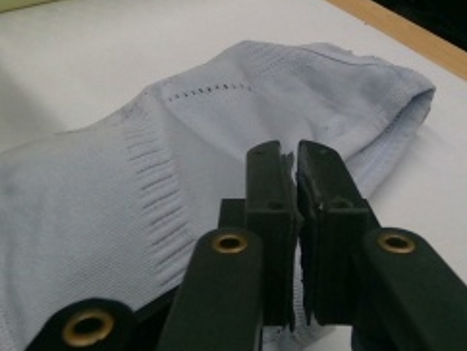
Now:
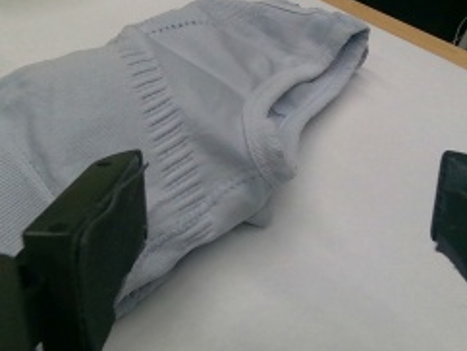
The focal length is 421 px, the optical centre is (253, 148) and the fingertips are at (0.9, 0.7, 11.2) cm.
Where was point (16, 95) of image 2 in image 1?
out of view
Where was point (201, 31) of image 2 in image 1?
[233, 98]
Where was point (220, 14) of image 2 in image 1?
[258, 64]
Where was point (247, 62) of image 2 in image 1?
[286, 136]
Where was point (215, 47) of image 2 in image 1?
[248, 120]
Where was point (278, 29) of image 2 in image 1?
[326, 83]
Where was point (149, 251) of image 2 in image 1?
out of view
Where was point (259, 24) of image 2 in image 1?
[303, 75]
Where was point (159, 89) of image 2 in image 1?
[171, 208]
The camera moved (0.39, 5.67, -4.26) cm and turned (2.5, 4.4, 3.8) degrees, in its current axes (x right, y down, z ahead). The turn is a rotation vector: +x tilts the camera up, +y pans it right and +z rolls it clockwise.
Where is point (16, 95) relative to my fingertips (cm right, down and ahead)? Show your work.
Same point in image 1: out of view, so can't triangulate
Depth ≈ 18.4 cm
Right of the camera = (x - centre x) * depth / focal length = (16 - 253) * 18.4 / 421 = -10.4 cm
Down from the camera = (y - centre y) * depth / focal length = (95 - 148) * 18.4 / 421 = -2.3 cm
From the fingertips = (right, down, depth) - fingertips = (-10.4, -2.3, 18.4) - (0.9, 0.7, 11.2) = (-11.3, -3.0, 7.2) cm
Would the fingertips close on that exact spot? no
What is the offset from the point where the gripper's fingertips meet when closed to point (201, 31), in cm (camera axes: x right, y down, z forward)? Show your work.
Same point in image 1: (233, 98)
Lens distortion: small
Corrected for the turn = (233, 98) rotated by (-2.5, -4.4, -3.8) degrees = (198, 119)
Disparity in y = 119 - 31 = 88 px
Pixels from centre = 119 - 148 = -29 px
Depth = (focal length * move down - pixels from centre * move ahead) / disparity = (421 * 5.67 - (-29) * (-4.26)) / 88 = (2387.07 - 123.54) / 88 = 2263.53 / 88 = 25.7 cm
Right of the camera = (x - centre x) * depth / focal length = (201 - 253) * 25.7 / 421 = -3.2 cm
Down from the camera = (y - centre y) * depth / focal length = (31 - 148) * 25.7 / 421 = -7.1 cm
From the fingertips = (right, down, depth) - fingertips = (-3.2, -7.1, 25.7) - (0.9, 0.7, 11.2) = (-4.1, -7.8, 14.5) cm
Would the fingertips close on that exact spot? no
